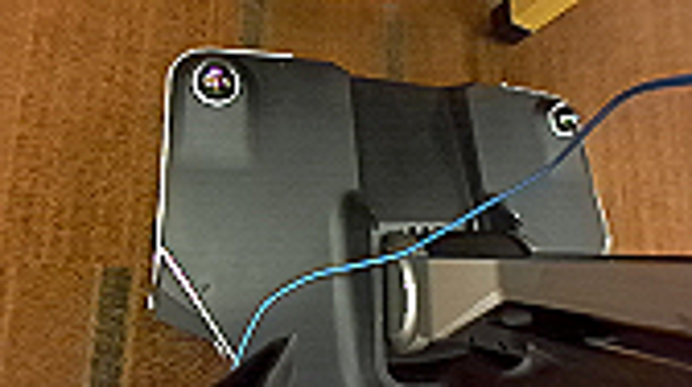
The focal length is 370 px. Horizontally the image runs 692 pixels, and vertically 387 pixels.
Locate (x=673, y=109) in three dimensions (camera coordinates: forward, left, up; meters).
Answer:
(1.223, -1.074, 0.278)

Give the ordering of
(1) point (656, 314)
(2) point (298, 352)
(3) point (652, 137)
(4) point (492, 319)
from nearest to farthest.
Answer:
(1) point (656, 314), (4) point (492, 319), (2) point (298, 352), (3) point (652, 137)

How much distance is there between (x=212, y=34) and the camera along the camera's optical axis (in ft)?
2.422

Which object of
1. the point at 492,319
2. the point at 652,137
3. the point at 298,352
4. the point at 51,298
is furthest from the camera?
the point at 652,137

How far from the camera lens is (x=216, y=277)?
38.9 cm

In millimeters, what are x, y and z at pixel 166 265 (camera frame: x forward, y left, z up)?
(383, 183, -74)

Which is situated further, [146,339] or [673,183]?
[673,183]

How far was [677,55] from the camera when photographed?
49.85 inches

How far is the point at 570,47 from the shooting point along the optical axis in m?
1.096

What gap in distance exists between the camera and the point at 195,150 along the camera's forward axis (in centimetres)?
42.2

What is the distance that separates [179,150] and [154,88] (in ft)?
1.154

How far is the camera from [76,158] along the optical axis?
2.088 feet

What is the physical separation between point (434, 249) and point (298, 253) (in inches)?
5.82

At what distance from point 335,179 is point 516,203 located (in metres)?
0.293

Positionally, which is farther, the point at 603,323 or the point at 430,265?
the point at 430,265

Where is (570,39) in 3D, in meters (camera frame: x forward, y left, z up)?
(1.102, -0.663, 0.457)

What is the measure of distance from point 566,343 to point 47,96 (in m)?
0.806

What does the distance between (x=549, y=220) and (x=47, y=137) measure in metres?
0.823

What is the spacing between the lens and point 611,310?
0.636 ft

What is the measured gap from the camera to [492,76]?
0.974 metres

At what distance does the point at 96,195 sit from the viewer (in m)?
0.638

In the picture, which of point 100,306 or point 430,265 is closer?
point 430,265

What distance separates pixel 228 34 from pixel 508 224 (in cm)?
63.0
